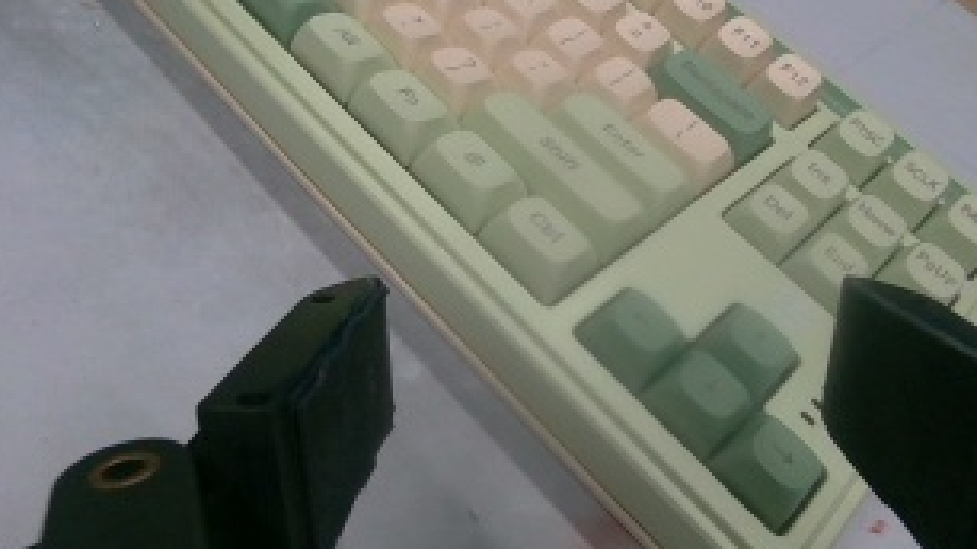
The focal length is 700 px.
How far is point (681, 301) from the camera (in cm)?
15.9
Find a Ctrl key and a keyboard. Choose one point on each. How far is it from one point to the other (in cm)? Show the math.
Ctrl key: at (534, 240), depth ≈ 14.9 cm
Keyboard: at (608, 177), depth ≈ 16.5 cm
Gap in the image plane ≈ 2.4 cm
Depth gap = 16.5 − 14.9 = 1.6 cm
Total distance = √(gap in the image plane² + depth gap²) = √(2.4² + 1.6²) = 2.9 cm
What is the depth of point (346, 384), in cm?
8.2
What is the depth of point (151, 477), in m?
0.066
